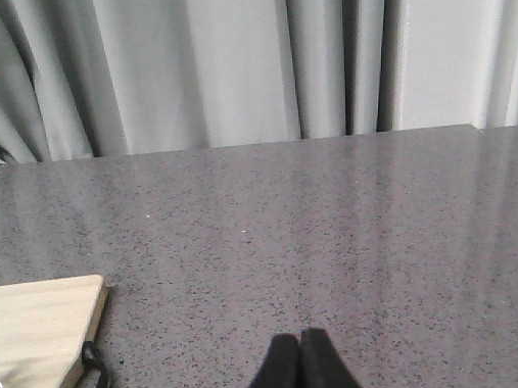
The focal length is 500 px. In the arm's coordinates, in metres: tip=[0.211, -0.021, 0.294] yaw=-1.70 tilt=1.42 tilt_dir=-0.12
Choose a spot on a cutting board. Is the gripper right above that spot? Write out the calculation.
Cutting board: pixel (34, 325)
Spot straight below the gripper: below the picture
Offset right in the picture ≈ -0.214 m
Offset up in the picture ≈ 0.216 m
Picture right, in the arm's axes = (cos(yaw), sin(yaw)) = (cos(-1.70), sin(-1.70)) = (-0.129, -0.992)
Picture up, in the arm's axes = (-sin(yaw), cos(yaw)) = (0.992, -0.129)
Move = offset right * picture right + offset up * picture up = -0.214 * (-0.129, -0.992) + 0.216 * (0.992, -0.129) = (0.242, 0.184) m
Target = tip + move = (0.211, -0.021) + (0.242, 0.184) = (0.453, 0.163) m
Distance to move = sqrt(0.242^2 + 0.184^2) = 0.304 m
Lined up (within 0.02 m)? 0.304 >= 0.02, so no
